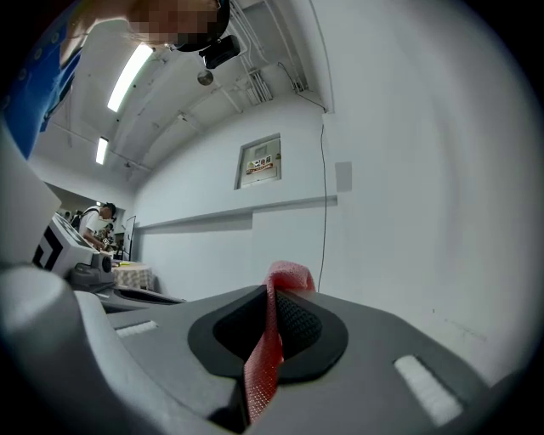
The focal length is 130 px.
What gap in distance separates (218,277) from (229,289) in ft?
0.580

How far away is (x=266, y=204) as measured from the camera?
0.974 m

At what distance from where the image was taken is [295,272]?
0.347 feet

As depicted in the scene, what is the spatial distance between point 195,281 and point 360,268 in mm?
1595

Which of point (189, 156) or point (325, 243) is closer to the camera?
point (325, 243)

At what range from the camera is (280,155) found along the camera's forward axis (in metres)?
1.066

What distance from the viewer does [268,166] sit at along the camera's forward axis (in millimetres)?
1097

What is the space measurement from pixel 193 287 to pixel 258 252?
103.9 cm

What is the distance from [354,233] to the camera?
0.685m

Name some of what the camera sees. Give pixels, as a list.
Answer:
- pink cloth (265, 352)

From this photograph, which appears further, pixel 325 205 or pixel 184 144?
pixel 184 144

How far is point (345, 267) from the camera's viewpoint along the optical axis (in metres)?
0.682

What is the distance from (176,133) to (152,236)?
204.0 cm

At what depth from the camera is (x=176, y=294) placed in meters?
1.400

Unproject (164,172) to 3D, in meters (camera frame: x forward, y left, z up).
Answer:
(2.101, 2.190, 0.992)

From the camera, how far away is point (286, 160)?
99.3 cm

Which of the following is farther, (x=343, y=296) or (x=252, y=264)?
(x=252, y=264)

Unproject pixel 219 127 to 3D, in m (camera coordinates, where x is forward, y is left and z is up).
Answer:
(1.606, 0.773, 1.420)
